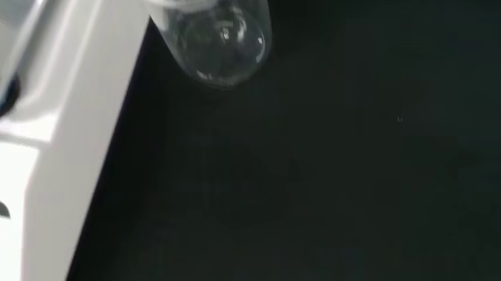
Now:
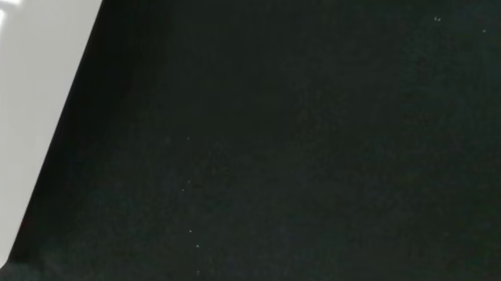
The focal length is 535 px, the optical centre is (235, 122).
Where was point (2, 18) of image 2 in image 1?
[36, 154]
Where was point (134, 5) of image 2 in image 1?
[145, 119]
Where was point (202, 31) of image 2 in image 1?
[204, 138]
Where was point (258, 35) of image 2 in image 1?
[252, 140]
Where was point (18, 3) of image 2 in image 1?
[49, 140]
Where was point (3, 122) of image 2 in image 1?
[38, 238]
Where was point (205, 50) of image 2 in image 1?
[207, 155]
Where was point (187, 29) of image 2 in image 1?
[191, 137]
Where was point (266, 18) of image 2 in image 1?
[258, 125]
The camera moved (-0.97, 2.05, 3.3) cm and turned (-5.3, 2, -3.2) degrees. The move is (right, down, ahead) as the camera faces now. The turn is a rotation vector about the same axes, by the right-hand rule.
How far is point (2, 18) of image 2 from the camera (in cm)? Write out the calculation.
In image 1: (36, 154)
Lens distortion: small
Corrected for the turn = (36, 154) rotated by (5.3, -2, 3.2) degrees = (14, 93)
Shift in y = 93 − 18 = 75 px
Pixels from centre = 93 − 122 = -29 px
Depth = (focal length × move down − pixels from centre × move ahead) / shift = (535 × 2.05 − (-29) × 3.3) / 75 = (1096.75 − (-95.7)) / 75 = 1192.45 / 75 = 15.9 cm
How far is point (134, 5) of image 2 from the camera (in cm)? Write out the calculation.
In image 1: (145, 119)
Lens distortion: small
Corrected for the turn = (145, 119) rotated by (5.3, -2, 3.2) degrees = (127, 64)
Shift in y = 64 − 5 = 59 px
Pixels from centre = 64 − 122 = -58 px
Depth = (focal length × move down − pixels from centre × move ahead) / shift = (535 × 2.05 − (-58) × 3.3) / 59 = (1096.75 − (-191.4)) / 59 = 1288.15 / 59 = 21.8 cm
